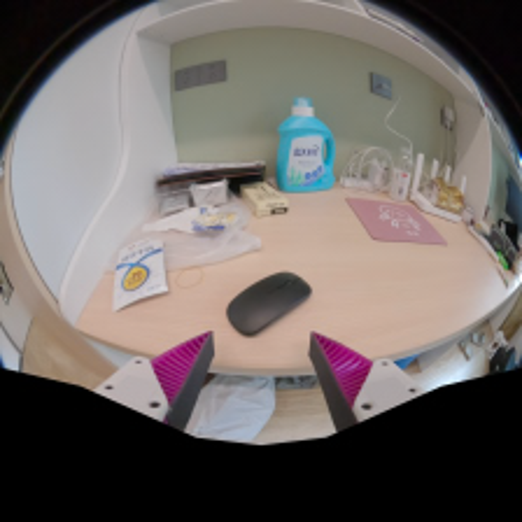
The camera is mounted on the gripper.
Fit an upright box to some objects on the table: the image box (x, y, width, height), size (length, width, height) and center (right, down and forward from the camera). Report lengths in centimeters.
black computer mouse: [226, 273, 86, 63]; [10.4, 5.0, 2.1]; [1.0, 5.0, 24.4] cm

